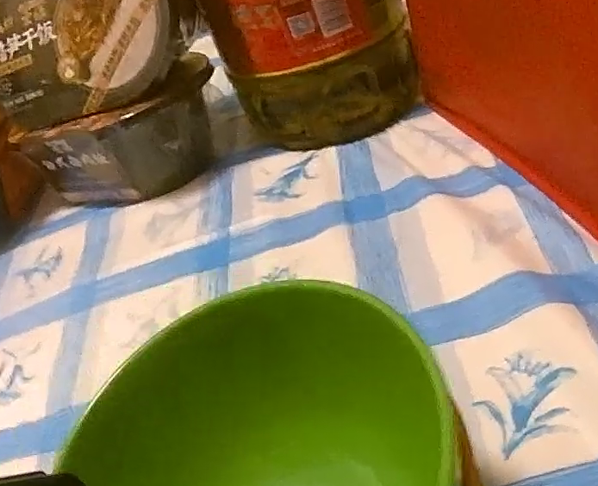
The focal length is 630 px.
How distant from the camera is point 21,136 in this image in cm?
53.2

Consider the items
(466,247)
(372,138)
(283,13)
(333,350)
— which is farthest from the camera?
(372,138)

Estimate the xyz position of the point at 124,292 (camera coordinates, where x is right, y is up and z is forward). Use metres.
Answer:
(-0.127, -0.032, 0.456)

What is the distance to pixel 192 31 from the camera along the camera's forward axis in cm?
47.2

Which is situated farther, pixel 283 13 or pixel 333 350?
pixel 283 13

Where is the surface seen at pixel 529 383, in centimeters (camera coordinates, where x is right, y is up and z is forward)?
(11.1, -6.7, 29.2)

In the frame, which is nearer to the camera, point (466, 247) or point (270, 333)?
point (270, 333)

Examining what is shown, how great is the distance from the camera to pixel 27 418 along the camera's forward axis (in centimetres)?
39.7

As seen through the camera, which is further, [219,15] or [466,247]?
[219,15]

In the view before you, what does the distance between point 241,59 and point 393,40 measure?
117mm

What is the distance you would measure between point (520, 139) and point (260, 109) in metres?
0.215

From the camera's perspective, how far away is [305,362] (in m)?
0.201

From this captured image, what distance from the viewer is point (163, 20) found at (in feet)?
1.457

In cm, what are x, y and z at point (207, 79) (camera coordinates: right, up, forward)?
(-7.6, 13.1, 50.4)

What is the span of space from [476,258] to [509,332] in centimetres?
6.1

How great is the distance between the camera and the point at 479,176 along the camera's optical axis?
0.423 meters

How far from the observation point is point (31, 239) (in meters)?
0.568

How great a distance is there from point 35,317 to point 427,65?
0.355m

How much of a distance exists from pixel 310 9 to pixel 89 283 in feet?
0.845

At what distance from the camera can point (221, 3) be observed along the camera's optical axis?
462 mm

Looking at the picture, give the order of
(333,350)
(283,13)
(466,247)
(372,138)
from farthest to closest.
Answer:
(372,138)
(283,13)
(466,247)
(333,350)

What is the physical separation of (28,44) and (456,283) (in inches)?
15.65

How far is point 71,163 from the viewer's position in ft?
1.743
